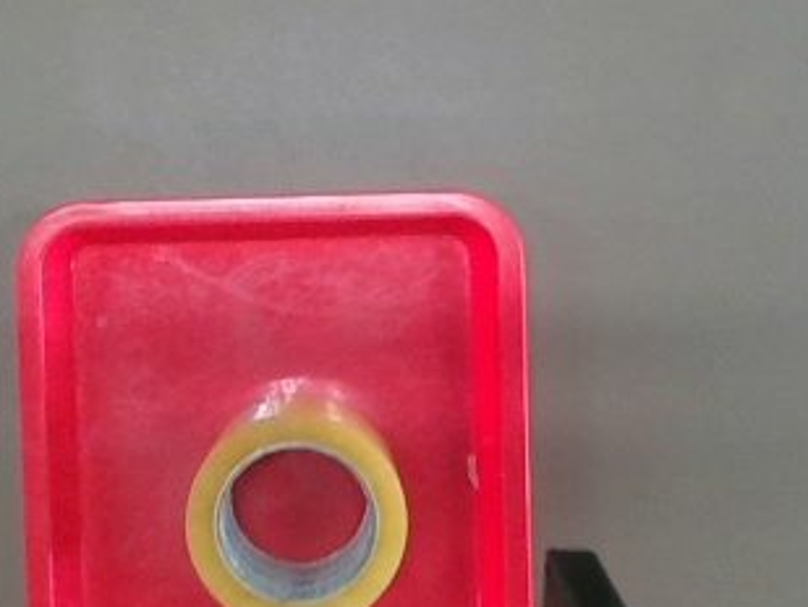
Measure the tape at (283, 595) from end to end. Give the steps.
Physical size ≈ 11.6 cm
Edges: (218, 600), (381, 437)
Size in the image = √((381 - 218)² + (600 - 437)²) = 231 px
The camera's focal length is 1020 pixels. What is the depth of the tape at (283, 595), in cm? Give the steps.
Depth = focal length × physical size / size in the image = 1020 × 11.6 / 231 = 51.2 cm
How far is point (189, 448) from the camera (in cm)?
55.8
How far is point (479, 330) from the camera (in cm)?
55.0
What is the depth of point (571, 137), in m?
0.556
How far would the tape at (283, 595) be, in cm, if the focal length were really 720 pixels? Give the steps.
Depth = focal length × physical size / size in the image = 720 × 11.6 / 231 = 36.2 cm
